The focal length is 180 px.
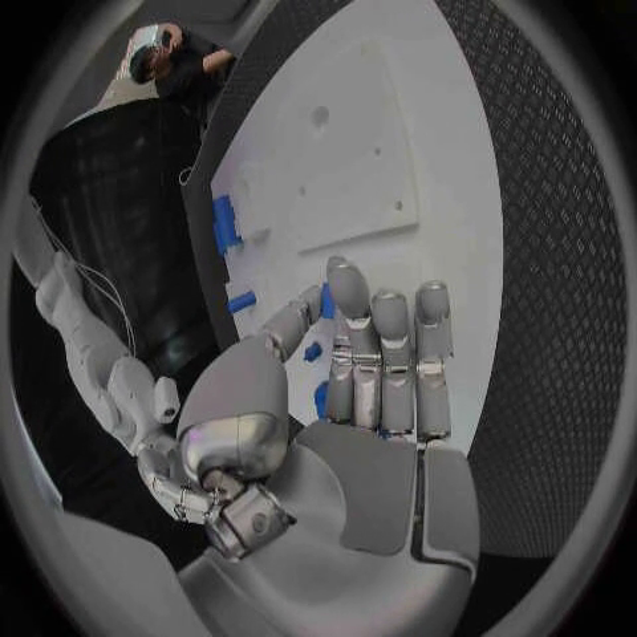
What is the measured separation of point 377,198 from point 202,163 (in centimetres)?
43.9

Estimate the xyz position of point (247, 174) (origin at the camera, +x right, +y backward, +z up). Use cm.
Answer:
(-8.2, -16.8, 12.9)

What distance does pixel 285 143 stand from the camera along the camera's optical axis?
0.450ft

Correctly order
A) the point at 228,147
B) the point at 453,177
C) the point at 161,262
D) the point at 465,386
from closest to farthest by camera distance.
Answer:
the point at 453,177 → the point at 465,386 → the point at 228,147 → the point at 161,262

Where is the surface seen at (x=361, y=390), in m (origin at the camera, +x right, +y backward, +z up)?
(0.024, -0.102, -0.034)

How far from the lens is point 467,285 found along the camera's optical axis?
0.089m

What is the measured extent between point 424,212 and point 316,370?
175 mm

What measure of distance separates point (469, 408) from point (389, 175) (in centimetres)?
14.3

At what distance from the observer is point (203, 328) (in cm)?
58.2

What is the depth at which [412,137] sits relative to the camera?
83mm

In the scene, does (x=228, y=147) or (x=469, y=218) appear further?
(x=228, y=147)

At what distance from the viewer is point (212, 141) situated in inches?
10.22

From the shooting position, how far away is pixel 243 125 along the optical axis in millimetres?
179

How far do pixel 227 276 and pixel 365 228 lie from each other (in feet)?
1.022

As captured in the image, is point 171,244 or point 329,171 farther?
point 171,244

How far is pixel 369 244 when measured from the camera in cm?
12.4

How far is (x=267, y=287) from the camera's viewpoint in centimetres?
22.3

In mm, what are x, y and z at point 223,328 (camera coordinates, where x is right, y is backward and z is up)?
(-267, -455, -21)

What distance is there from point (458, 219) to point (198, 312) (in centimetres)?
70.8

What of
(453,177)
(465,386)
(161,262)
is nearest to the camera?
(453,177)

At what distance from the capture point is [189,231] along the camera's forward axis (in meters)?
0.498

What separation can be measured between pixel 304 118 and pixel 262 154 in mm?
76

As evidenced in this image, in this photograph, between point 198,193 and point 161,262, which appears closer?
point 198,193
